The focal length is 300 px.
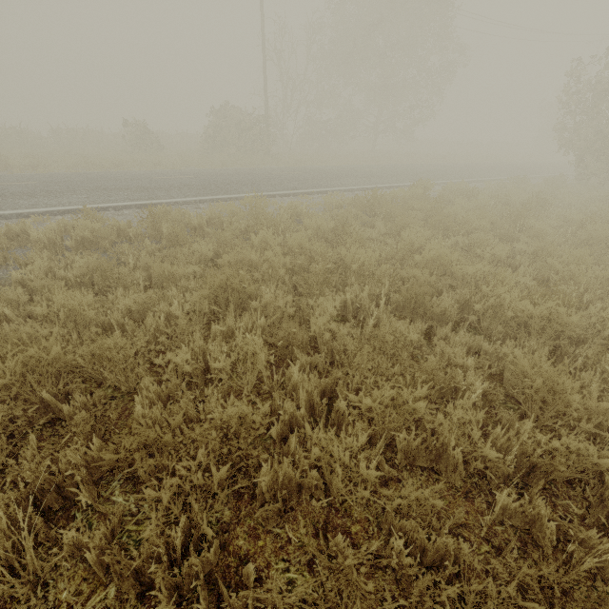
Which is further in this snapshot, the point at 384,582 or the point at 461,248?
the point at 461,248

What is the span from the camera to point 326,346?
341cm

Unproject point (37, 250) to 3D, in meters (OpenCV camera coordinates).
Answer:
(-4.32, -0.87, 4.93)

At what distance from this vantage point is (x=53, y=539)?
1.88m

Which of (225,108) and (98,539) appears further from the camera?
(225,108)

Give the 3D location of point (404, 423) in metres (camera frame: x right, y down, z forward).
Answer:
(0.90, 1.07, 2.73)

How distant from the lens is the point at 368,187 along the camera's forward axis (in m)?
12.3

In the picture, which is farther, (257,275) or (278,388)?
(257,275)

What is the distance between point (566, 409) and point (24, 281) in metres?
6.59

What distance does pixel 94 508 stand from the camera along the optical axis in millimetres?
2080

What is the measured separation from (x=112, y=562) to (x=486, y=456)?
2416 mm

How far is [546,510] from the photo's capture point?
1.89 metres

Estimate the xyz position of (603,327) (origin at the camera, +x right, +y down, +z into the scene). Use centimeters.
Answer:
(360, 28, 366)

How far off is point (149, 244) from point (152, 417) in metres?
4.04

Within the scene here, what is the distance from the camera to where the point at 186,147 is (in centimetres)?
2619

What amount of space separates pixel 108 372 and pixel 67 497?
1.03 meters

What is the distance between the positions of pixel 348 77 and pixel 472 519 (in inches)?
1244

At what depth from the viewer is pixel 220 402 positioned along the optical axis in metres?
2.46

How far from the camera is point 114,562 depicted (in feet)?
5.23

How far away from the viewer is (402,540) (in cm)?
179

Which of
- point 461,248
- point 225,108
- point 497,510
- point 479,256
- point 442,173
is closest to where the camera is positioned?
point 497,510

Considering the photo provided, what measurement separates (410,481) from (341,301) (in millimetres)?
2575

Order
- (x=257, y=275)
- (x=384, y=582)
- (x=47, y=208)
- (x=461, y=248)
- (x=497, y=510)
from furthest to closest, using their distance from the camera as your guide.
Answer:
(x=47, y=208)
(x=461, y=248)
(x=257, y=275)
(x=497, y=510)
(x=384, y=582)
